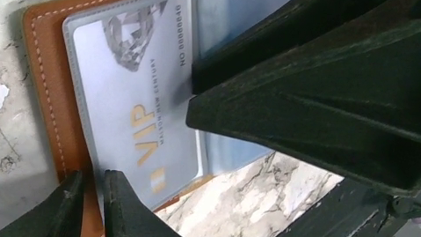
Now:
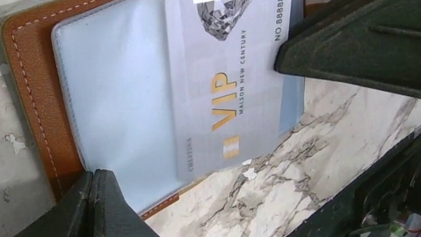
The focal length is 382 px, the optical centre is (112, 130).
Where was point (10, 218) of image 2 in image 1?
hidden
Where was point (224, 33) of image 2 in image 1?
moved
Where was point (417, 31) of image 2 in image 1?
moved
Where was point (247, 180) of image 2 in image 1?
hidden
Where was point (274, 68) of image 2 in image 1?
moved
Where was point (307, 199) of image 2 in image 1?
hidden
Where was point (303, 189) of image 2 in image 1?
hidden
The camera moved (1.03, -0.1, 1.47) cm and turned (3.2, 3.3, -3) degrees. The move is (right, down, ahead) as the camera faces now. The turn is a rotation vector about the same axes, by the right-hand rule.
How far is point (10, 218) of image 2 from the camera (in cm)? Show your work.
Match in image 1: hidden, so can't triangulate
Depth by eye ≈ 14.0 cm
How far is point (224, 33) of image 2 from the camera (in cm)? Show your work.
Match in image 1: it moved, so can't triangulate
Depth by eye ≈ 15.0 cm
